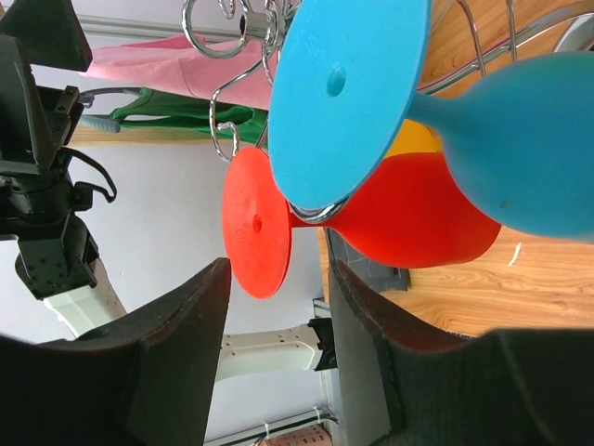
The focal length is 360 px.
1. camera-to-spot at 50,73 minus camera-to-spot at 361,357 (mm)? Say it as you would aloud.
Six hundred seventy-eight millimetres
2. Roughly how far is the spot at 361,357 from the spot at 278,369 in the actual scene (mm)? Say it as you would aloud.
Five hundred fifty-one millimetres
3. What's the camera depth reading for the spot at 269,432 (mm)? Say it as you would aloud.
Eight hundred ninety-three millimetres
